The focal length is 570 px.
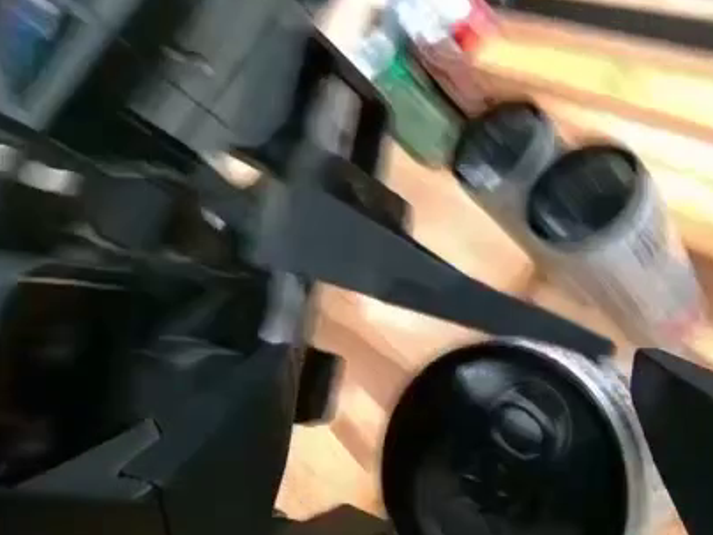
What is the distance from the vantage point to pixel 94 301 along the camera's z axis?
13.0 cm

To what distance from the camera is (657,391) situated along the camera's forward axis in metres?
0.091

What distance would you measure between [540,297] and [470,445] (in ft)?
0.991

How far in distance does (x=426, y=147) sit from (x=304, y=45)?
14.58 inches

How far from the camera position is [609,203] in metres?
0.230

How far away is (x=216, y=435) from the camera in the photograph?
73 mm

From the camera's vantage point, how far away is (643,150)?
0.401m

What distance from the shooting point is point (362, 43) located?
46.6 centimetres

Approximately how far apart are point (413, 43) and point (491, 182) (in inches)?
7.71

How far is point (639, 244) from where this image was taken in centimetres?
23.0

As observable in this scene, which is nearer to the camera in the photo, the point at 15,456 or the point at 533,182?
the point at 15,456

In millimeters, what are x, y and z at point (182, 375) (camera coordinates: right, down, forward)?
(-41, 26, 142)

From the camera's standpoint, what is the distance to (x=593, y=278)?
0.254 metres

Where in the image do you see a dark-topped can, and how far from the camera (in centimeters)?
(510, 467), 11.9 centimeters

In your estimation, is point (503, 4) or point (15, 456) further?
point (503, 4)

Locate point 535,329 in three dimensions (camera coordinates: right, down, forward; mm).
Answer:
(40, 14, 124)

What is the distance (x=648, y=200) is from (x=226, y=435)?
20.4cm

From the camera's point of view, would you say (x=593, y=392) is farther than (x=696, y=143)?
No
